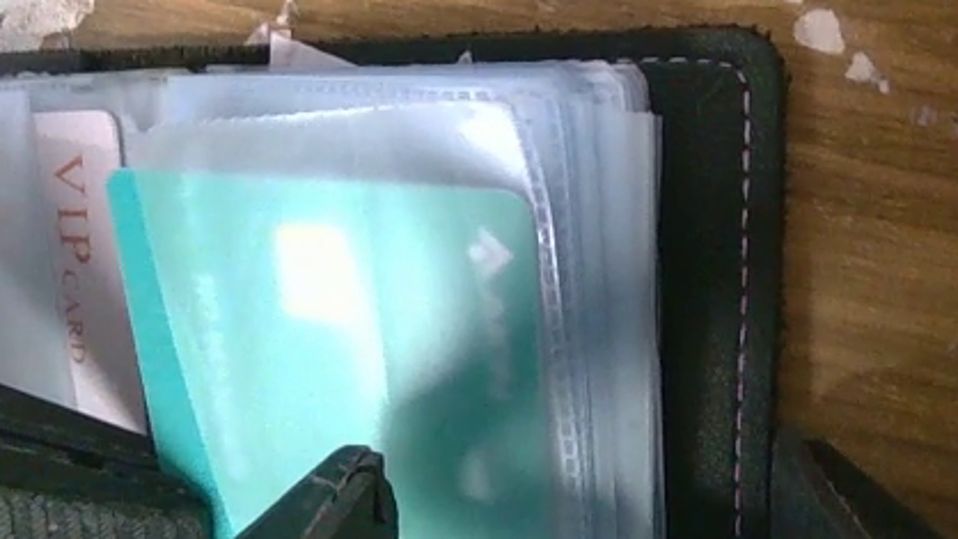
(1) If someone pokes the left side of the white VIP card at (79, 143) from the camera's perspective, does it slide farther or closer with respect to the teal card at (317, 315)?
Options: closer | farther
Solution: closer
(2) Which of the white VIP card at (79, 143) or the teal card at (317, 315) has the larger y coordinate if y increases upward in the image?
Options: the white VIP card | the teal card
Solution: the white VIP card
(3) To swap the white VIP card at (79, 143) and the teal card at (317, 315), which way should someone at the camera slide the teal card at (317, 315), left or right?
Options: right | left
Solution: left
